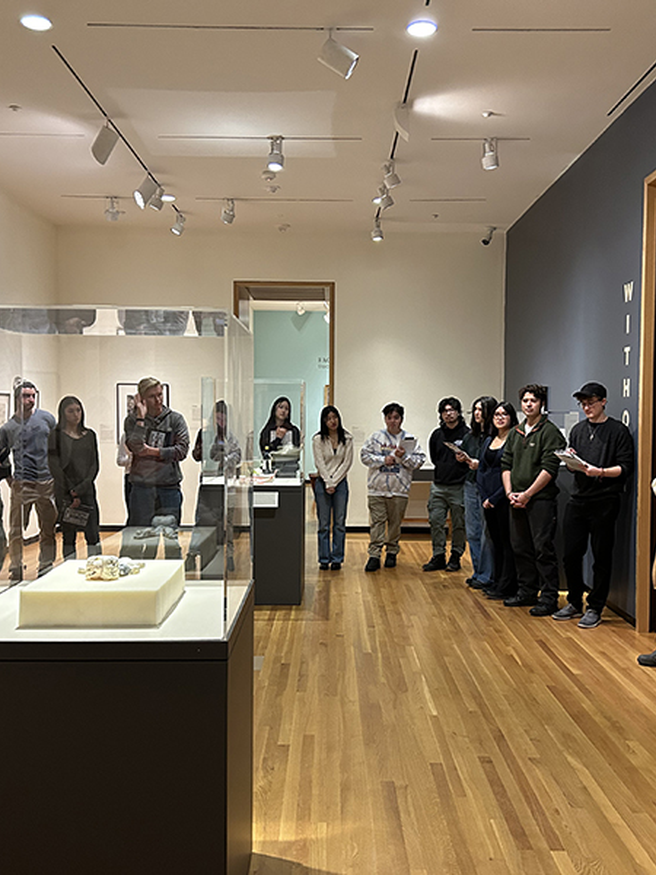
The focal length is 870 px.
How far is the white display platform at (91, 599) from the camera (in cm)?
204.1
